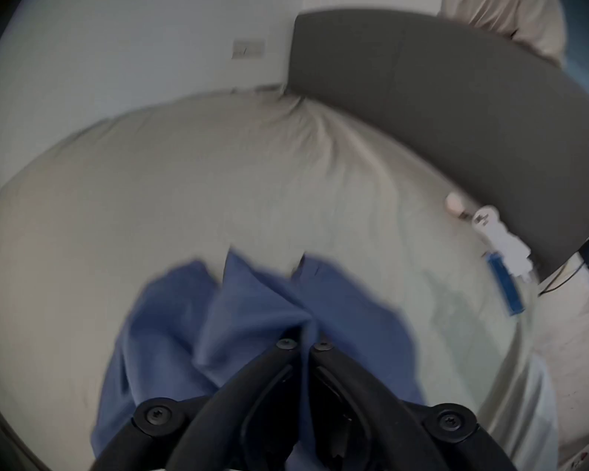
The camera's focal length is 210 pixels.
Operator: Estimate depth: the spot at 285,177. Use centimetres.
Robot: 39.7 cm.
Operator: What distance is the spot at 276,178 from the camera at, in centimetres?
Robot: 39.4 cm.
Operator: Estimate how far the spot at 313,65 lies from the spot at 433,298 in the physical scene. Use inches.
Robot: 42.2 in.
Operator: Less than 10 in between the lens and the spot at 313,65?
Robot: No.
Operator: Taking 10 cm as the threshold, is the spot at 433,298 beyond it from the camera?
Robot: Yes.
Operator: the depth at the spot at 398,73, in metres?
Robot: 0.487 m.
